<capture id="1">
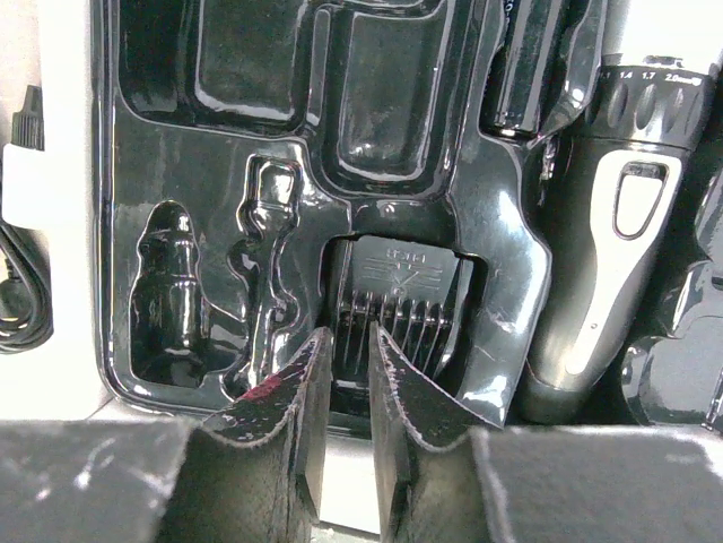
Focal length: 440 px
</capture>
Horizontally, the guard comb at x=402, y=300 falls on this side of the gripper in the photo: right
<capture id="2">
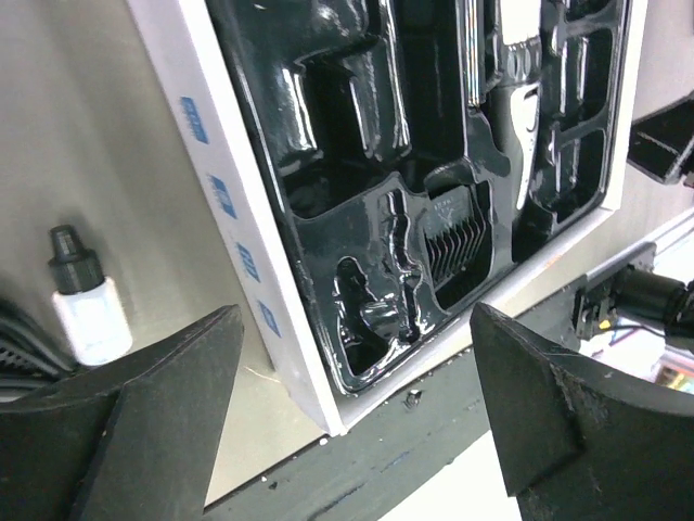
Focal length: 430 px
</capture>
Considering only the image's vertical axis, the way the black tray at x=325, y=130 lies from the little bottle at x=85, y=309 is up.
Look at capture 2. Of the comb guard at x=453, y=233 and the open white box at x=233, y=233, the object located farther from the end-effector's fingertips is the comb guard.
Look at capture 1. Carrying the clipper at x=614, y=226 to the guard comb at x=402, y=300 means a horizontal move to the left in the frame.
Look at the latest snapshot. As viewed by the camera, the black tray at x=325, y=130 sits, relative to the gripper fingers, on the left.
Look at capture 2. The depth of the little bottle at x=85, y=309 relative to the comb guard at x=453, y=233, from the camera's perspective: closer.
